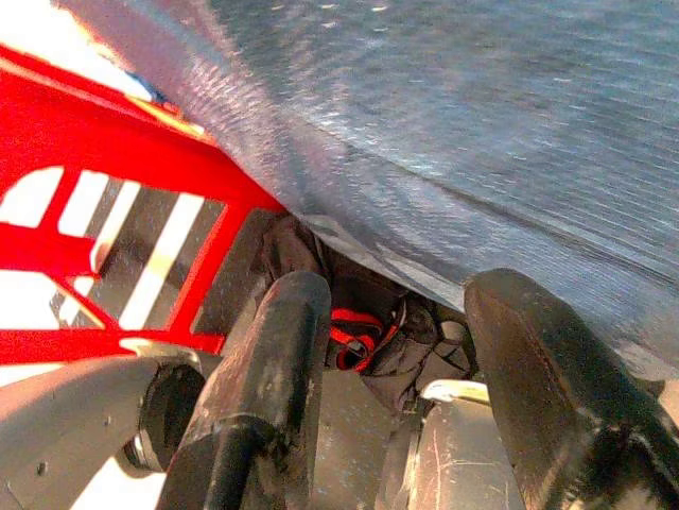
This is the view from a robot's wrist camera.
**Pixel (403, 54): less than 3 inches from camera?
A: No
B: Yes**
A

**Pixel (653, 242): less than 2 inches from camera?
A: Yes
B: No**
B

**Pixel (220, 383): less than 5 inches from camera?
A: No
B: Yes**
B

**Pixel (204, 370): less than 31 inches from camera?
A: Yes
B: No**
A

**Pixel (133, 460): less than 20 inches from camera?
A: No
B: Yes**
B

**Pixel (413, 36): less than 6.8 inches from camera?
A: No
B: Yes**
B

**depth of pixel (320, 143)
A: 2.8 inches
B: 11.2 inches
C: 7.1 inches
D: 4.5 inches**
C

